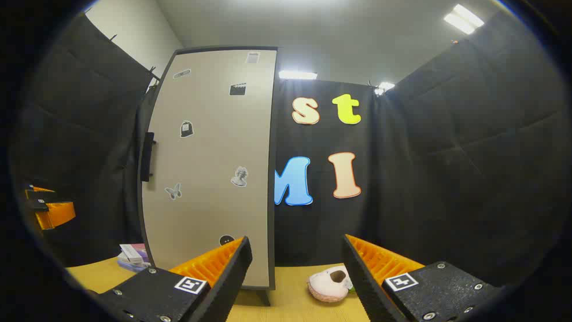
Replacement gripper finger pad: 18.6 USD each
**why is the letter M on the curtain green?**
The M isn't green, it's blue.

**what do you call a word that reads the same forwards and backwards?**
A palindrome

**I want to know how far the spot located at (331, 284) is from the camera.**
About 17.2 in.

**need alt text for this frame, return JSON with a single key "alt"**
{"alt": "Wide-angle view past two gripper fingers toward a pale panel with stickers and colorful letters on a black curtain"}

**From the camera, how far is the spot at pixel (332, 262)?**
About 37.1 in.

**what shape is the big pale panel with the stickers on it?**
It's a tall rectangle with rounded corners.

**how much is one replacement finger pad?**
18.6 USD

